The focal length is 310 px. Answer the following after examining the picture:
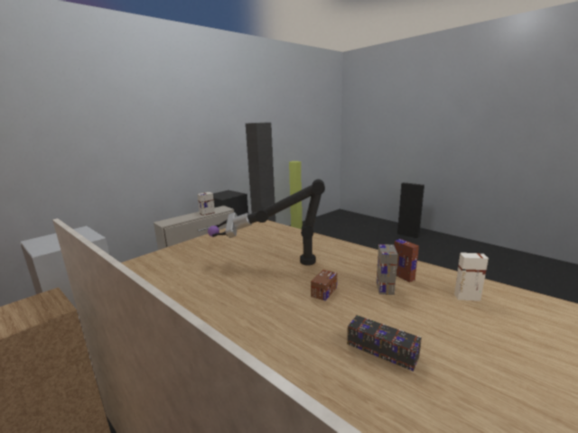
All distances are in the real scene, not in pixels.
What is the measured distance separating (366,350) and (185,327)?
1.876 feet

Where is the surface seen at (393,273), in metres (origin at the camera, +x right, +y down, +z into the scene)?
(0.415, 0.228, 1.235)

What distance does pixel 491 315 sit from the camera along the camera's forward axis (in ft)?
3.672

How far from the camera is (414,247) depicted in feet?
4.292

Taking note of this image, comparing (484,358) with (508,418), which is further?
(484,358)

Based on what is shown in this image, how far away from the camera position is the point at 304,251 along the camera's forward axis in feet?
5.037

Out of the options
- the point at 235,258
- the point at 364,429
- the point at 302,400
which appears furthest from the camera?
the point at 235,258

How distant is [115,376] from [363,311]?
1.073 m

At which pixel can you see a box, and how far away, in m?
(323,284), 1.219 m

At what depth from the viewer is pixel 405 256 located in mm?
1342

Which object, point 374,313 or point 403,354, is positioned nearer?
point 403,354

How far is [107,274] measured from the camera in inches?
39.36

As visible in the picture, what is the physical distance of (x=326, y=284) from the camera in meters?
1.222

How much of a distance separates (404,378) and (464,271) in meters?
0.528

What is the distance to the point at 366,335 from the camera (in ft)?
3.102

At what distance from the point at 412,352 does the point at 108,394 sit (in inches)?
58.10

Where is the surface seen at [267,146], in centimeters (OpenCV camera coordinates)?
(-18.1, -59.8, 265.3)

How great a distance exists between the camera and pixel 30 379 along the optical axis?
3.700ft
